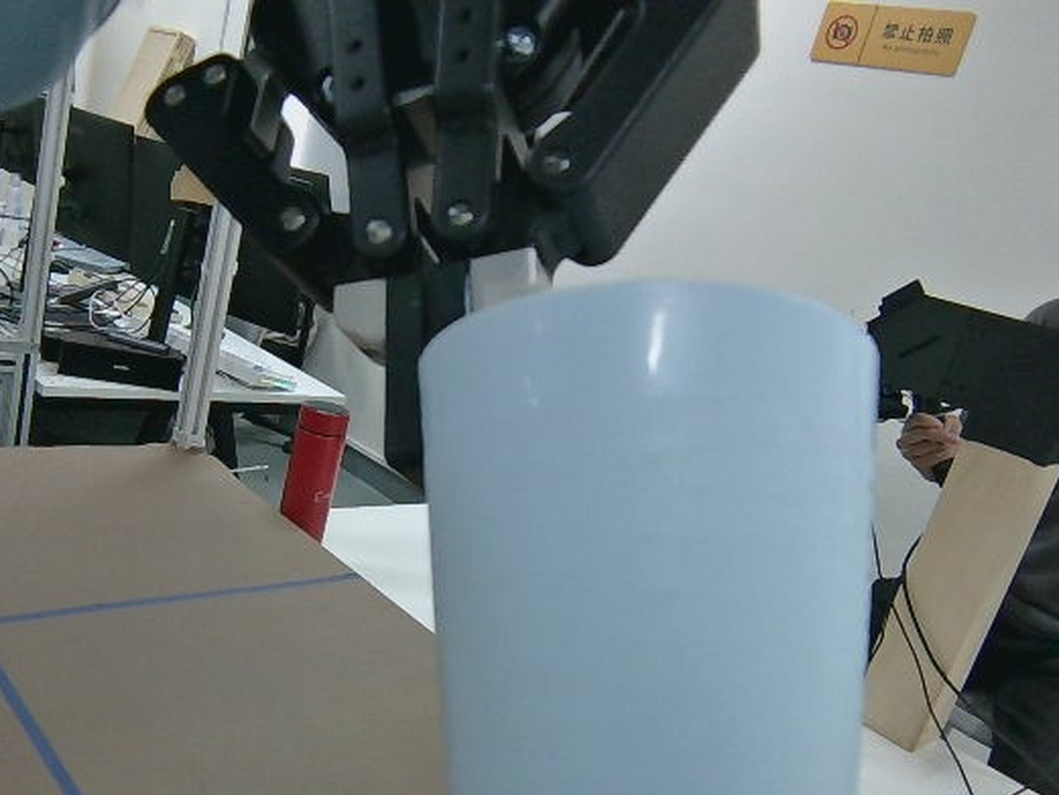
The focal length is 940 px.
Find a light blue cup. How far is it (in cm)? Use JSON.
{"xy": [651, 466], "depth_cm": 12.4}
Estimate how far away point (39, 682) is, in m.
0.718
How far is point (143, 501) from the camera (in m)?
1.083
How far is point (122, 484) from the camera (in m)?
1.113
